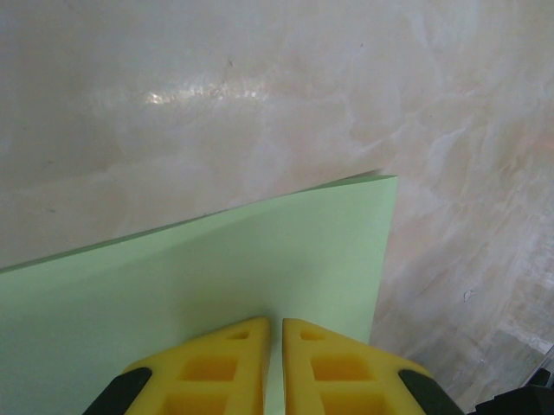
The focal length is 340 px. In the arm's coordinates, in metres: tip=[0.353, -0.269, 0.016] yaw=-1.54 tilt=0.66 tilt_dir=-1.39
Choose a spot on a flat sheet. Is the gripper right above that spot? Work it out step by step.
Flat sheet: at (260, 259)
Spot straight below the gripper: (271, 332)
Offset right in the image ~ -0.004 m
Offset up in the image ~ 0.025 m
Image right, in the arm's axes = (cos(yaw), sin(yaw)) = (cos(-1.54), sin(-1.54)) = (0.031, -1.000)
Image up, in the arm's axes = (-sin(yaw), cos(yaw)) = (1.000, 0.031)
Move = offset right * image right + offset up * image up = -0.004 * (0.031, -1.000) + 0.025 * (1.000, 0.031) = (0.025, 0.005) m
Goal = tip + move = (0.353, -0.269) + (0.025, 0.005) = (0.378, -0.264) m
Length of the move = sqrt(0.025**2 + 0.005**2) = 0.025 m
Lined up (within 0.02 m)? 0.025 >= 0.02, so no
